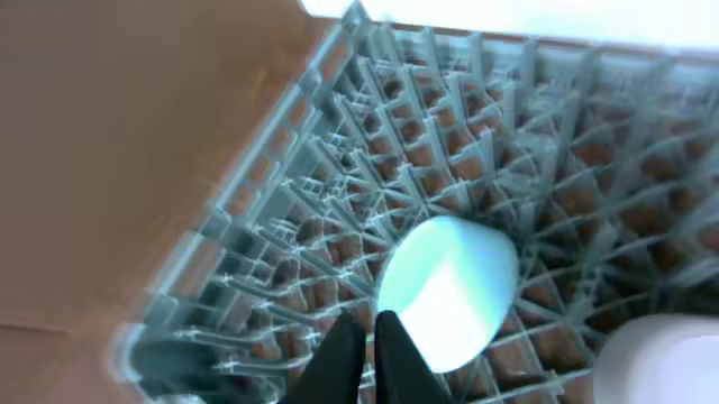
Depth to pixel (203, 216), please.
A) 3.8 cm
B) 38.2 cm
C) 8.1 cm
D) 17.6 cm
B)

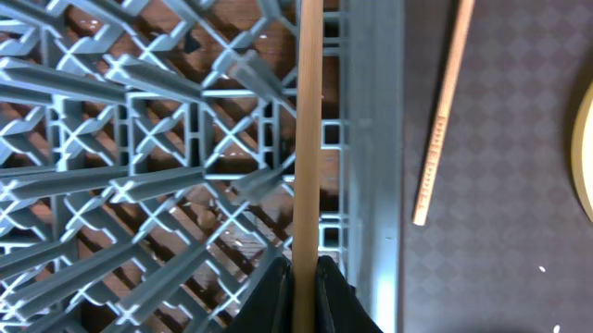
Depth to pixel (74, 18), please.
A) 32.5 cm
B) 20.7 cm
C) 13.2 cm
B)

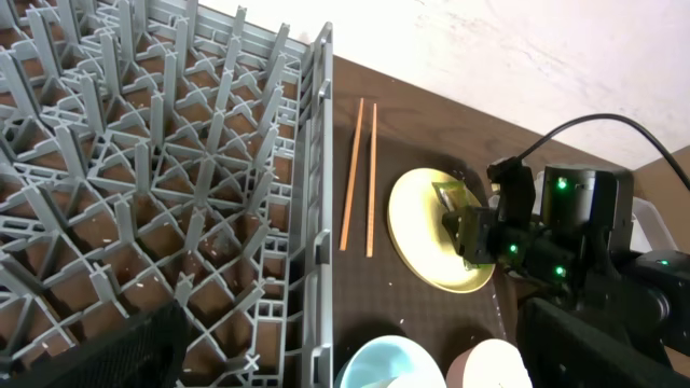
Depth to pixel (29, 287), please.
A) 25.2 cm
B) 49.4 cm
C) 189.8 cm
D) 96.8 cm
A)

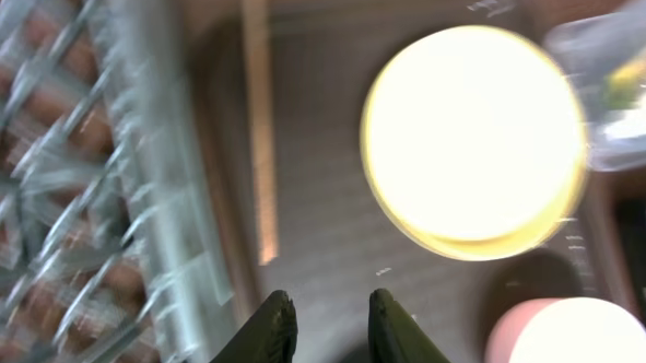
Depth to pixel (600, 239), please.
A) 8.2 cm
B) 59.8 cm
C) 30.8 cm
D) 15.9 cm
C)

